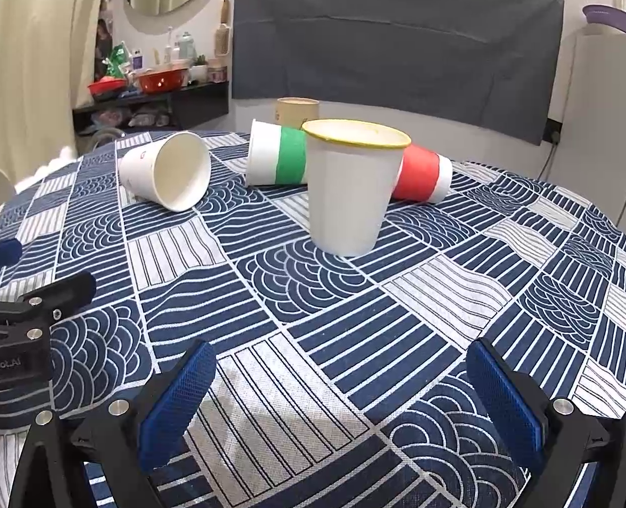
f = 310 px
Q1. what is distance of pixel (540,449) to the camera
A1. Estimated at 49mm.

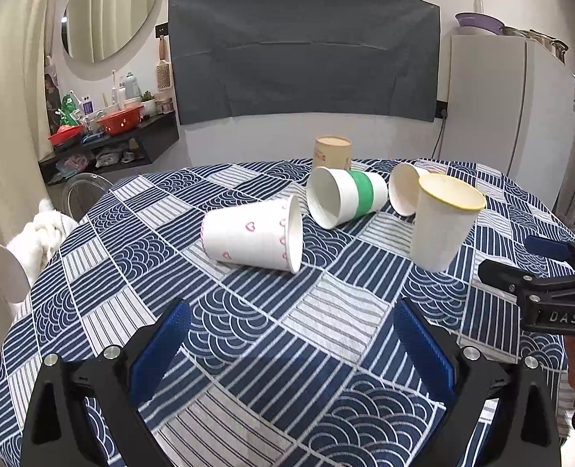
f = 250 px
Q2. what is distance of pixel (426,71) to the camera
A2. Estimated at 811mm.

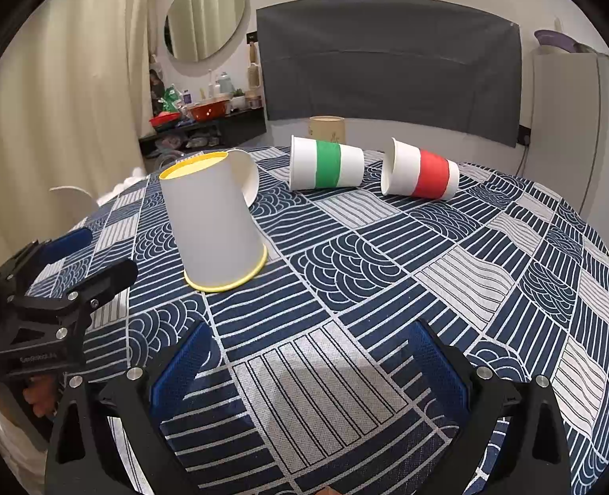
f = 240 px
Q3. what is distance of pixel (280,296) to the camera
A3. Estimated at 171mm.

